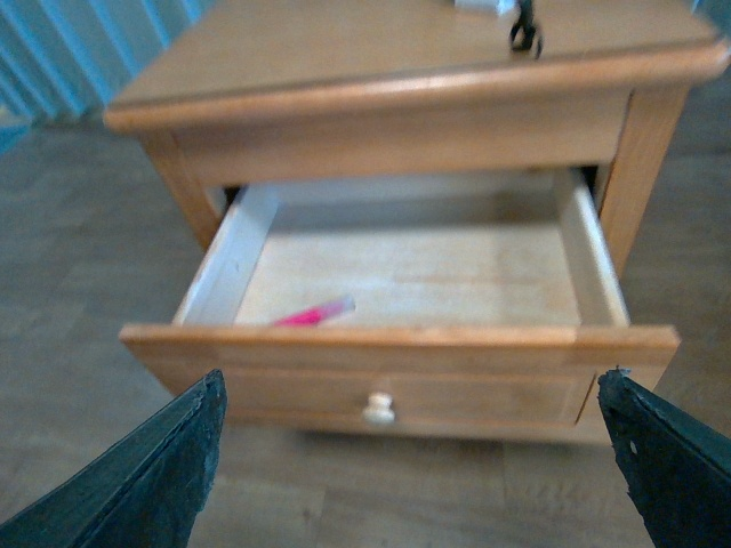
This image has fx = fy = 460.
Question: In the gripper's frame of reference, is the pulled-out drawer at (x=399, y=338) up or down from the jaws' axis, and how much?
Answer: The gripper should go 107 mm down.

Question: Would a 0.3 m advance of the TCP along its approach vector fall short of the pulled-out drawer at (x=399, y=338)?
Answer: No

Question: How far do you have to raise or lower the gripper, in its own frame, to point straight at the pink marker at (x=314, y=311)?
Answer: It's 184 mm down in the gripper's frame.

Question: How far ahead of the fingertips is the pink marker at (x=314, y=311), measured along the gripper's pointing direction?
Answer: Around 300 mm to go.

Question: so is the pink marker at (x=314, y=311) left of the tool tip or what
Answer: Yes

